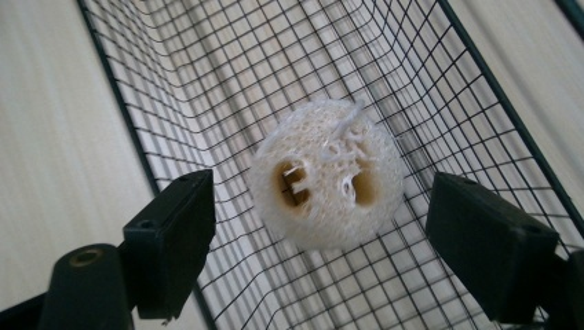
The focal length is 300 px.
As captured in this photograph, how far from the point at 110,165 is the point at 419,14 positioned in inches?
9.67

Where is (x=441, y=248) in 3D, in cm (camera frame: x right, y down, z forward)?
(4.5, 2.5, 9.0)

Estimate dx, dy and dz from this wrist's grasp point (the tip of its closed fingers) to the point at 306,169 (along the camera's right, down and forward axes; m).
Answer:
(-0.003, -0.007, 0.008)

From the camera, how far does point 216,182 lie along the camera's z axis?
8.33 inches

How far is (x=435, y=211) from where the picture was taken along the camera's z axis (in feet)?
0.30

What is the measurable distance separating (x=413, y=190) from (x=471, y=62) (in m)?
0.09

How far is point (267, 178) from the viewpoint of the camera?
0.12 meters

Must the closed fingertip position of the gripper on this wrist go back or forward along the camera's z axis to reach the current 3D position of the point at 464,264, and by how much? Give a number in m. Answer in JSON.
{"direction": "back", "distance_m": 0.033}

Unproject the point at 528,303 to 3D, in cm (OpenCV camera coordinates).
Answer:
(5.3, 3.1, 6.6)

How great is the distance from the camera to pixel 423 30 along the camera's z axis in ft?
0.66

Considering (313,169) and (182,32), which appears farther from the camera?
(182,32)

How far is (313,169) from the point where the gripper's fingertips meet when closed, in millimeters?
10

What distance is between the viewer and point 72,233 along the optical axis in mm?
222

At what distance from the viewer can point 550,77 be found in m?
0.19

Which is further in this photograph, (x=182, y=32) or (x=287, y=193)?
(x=182, y=32)

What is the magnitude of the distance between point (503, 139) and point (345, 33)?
124 mm

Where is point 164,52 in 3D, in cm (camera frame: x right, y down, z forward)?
(-9.6, -8.6, 22.6)

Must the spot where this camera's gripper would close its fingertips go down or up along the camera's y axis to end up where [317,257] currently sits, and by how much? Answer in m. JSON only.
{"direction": "down", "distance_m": 0.052}

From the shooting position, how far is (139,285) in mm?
67

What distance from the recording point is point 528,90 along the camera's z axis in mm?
188

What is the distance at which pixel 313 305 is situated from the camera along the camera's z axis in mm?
193

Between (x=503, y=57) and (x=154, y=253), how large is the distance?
0.750ft

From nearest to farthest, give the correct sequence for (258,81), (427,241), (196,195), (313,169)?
1. (196,195)
2. (313,169)
3. (427,241)
4. (258,81)

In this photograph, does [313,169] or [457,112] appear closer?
[313,169]

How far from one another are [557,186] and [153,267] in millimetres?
144

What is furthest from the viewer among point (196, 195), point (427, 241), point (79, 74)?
point (79, 74)

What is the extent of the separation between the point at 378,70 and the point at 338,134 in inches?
4.25
